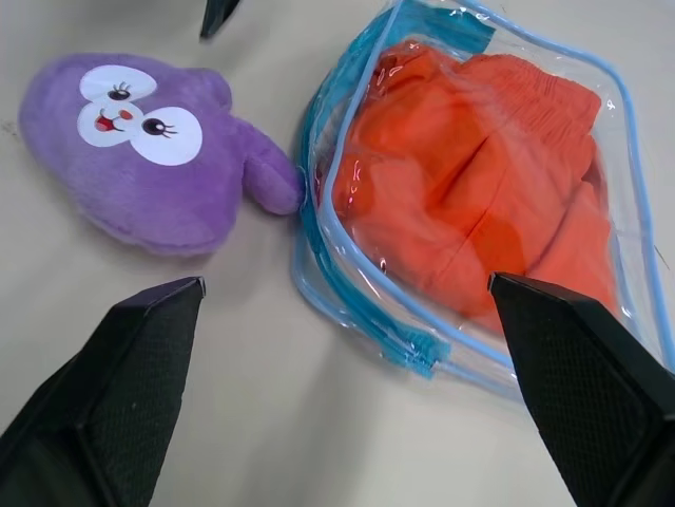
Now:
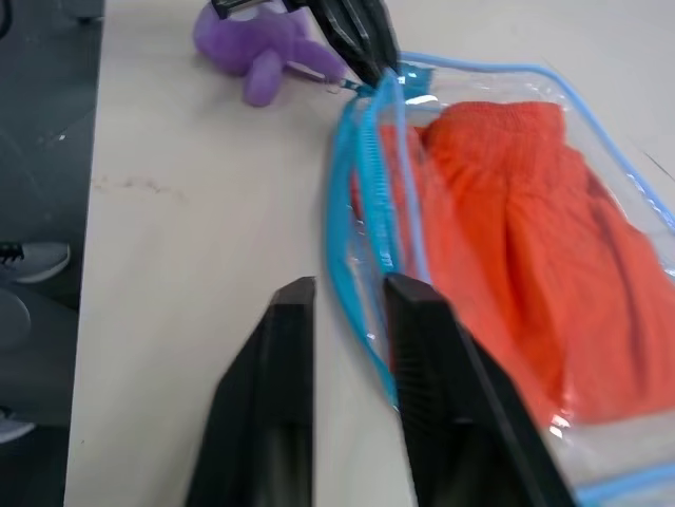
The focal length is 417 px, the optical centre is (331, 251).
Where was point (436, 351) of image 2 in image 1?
on the gripper
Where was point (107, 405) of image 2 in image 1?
out of view
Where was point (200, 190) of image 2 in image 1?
hidden
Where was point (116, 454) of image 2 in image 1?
out of view
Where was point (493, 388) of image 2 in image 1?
on the gripper
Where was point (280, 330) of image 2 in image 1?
on the gripper
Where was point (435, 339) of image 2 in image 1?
on the gripper
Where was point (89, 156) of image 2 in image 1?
out of view
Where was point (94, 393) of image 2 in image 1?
out of view
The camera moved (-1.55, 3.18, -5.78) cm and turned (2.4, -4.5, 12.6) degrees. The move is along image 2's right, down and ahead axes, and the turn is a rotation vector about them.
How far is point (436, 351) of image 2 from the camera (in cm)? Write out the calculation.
Match in image 1: it moves with the camera, so can't triangulate
Depth ≈ 6.7 cm
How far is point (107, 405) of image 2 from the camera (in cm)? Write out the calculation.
Match in image 1: out of view, so can't triangulate
Depth ≈ 16.2 cm
